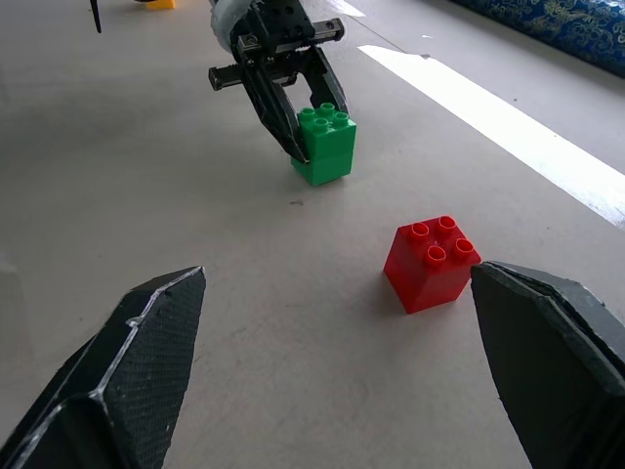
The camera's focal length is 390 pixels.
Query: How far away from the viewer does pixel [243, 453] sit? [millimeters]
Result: 154 millimeters.
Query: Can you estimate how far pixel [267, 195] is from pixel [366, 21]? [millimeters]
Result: 319 millimeters.
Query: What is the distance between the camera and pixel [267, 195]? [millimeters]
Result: 252 millimeters.
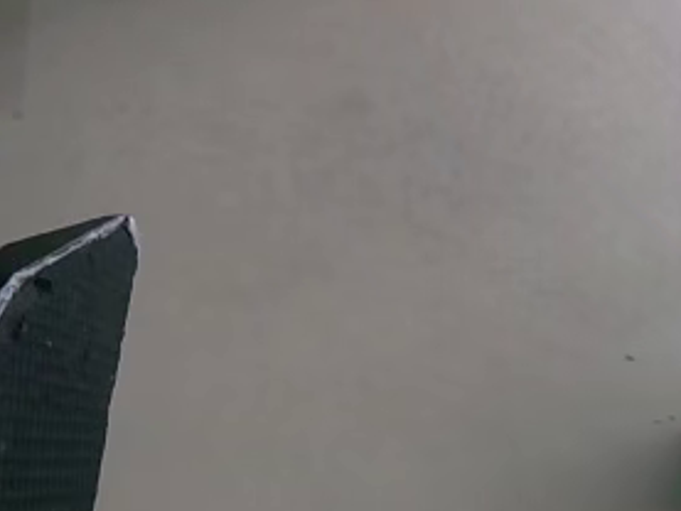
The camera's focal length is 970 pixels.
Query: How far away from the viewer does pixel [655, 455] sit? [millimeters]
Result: 233 millimeters.
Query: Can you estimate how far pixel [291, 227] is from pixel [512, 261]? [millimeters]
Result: 67 millimeters.
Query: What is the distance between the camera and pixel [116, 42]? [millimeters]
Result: 375 millimeters.
